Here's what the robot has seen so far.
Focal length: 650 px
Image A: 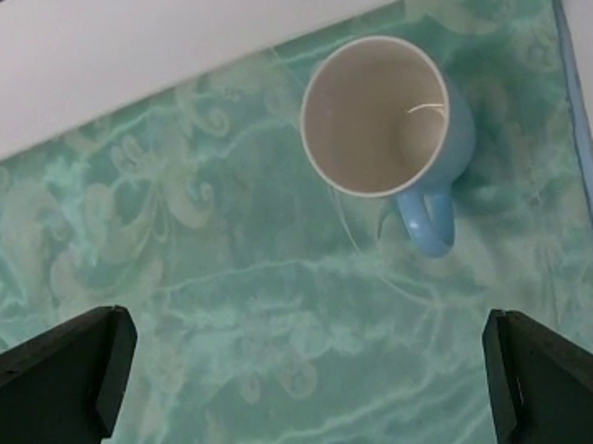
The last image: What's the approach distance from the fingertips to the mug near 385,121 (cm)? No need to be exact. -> 24 cm.
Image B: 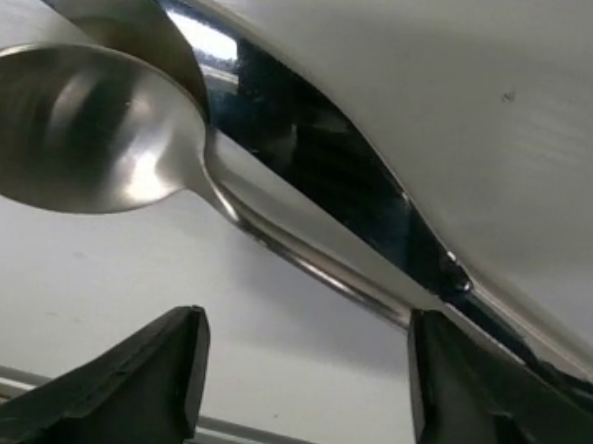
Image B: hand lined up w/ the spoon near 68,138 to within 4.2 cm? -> No.
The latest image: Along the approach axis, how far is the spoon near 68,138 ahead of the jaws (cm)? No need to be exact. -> 2 cm.
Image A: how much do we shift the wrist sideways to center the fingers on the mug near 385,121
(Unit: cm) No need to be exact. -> Right: 4 cm.
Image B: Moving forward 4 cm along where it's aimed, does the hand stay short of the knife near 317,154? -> No.
